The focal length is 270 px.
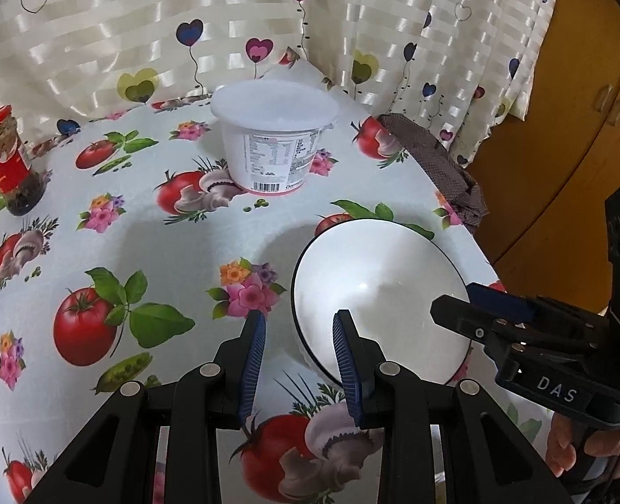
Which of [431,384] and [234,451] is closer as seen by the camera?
[431,384]

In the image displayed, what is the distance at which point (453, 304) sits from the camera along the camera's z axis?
140 mm

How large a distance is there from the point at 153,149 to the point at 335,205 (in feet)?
0.780

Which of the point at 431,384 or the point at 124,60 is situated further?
the point at 124,60

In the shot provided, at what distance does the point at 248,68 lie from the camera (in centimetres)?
37.9

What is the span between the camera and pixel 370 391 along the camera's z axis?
2.82 inches

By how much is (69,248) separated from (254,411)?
0.226 metres

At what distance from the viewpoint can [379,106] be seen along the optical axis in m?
0.531

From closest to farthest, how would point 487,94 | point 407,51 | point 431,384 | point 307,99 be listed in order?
point 431,384 → point 307,99 → point 407,51 → point 487,94

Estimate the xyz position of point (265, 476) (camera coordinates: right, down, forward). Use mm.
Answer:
(-26, 143, 126)

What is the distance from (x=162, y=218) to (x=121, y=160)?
5.29 inches

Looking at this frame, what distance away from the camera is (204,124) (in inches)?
12.95

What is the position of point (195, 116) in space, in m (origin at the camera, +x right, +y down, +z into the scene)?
(-0.168, -0.202, 0.339)

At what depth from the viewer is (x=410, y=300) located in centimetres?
18.6

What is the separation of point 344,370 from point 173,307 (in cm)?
14.7

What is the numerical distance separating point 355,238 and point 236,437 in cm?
15.4

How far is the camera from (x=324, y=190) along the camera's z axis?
0.929ft

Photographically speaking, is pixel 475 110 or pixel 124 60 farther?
pixel 475 110

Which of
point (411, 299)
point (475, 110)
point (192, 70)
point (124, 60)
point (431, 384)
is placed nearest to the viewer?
point (431, 384)

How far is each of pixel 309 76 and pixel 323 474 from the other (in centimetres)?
48.3

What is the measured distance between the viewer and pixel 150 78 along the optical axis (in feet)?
0.986

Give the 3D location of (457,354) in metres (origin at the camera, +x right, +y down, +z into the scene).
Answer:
(0.089, 0.061, 0.135)

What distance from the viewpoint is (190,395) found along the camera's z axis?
6.4cm
